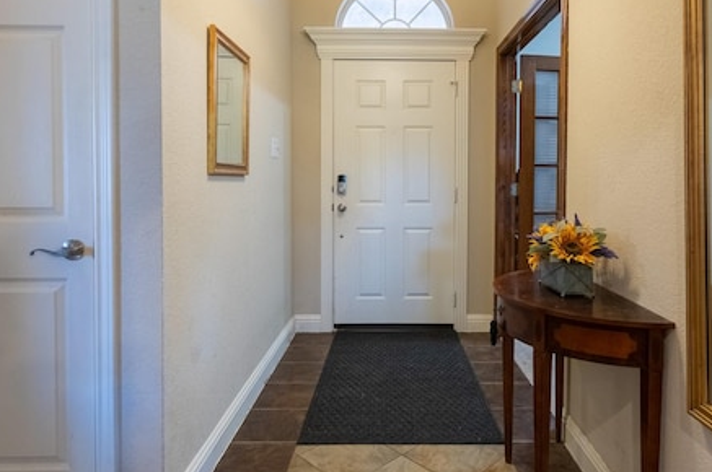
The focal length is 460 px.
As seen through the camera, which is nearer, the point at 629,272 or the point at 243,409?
the point at 629,272

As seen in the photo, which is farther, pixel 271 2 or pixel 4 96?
pixel 271 2

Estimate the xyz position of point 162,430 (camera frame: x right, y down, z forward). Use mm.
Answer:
(-613, 625, 1564)

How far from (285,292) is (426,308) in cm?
107

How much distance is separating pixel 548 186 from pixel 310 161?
175 centimetres

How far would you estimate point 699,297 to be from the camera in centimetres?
108

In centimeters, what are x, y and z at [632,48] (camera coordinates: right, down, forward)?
(88, -60, 136)

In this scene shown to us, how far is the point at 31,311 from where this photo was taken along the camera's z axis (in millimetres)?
1570

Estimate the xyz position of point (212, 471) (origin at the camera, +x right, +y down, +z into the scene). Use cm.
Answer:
(-56, 94, 192)

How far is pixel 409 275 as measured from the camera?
353cm

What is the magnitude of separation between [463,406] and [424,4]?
290 centimetres

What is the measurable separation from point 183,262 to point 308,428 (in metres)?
1.04

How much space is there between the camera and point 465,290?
347cm

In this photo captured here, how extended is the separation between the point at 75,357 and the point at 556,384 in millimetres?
1814

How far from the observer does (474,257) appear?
11.4ft

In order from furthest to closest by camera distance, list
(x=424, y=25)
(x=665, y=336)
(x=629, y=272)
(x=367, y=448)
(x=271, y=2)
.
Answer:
(x=424, y=25)
(x=271, y=2)
(x=367, y=448)
(x=629, y=272)
(x=665, y=336)

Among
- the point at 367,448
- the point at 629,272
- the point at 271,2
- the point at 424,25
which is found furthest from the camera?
the point at 424,25

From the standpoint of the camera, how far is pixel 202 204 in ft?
6.07

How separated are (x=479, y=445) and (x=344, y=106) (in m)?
2.45

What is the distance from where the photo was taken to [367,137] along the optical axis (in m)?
3.45

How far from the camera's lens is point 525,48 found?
2.96m

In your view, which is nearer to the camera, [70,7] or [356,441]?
[70,7]

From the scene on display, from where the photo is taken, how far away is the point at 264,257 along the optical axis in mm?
2791
